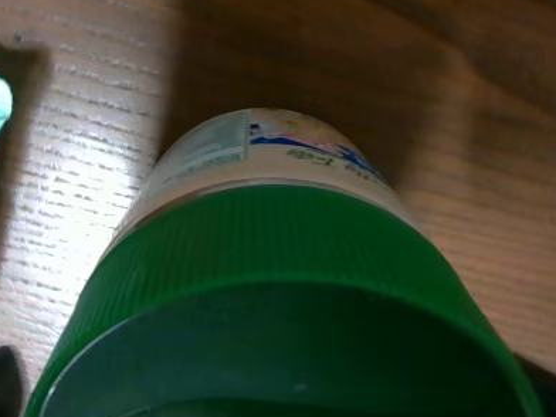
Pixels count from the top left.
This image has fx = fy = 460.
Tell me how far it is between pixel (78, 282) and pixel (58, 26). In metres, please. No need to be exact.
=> 0.08 m
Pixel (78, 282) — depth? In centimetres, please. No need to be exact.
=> 14 cm
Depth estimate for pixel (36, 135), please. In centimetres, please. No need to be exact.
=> 12 cm
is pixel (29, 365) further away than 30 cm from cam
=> no
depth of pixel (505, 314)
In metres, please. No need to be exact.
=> 0.15 m
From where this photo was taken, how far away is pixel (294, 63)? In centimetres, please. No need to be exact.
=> 12 cm
